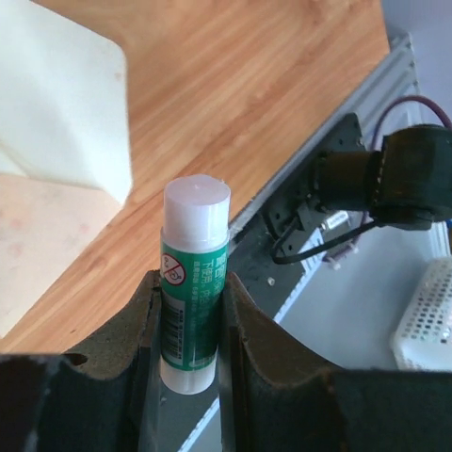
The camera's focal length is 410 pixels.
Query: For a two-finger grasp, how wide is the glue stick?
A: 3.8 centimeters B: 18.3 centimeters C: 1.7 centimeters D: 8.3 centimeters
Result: C
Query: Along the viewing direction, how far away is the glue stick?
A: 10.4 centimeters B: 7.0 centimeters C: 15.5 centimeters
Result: A
